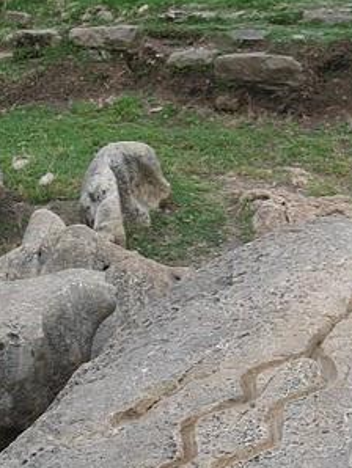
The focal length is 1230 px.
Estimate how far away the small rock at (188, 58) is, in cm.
764.5
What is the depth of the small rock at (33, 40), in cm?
842.2
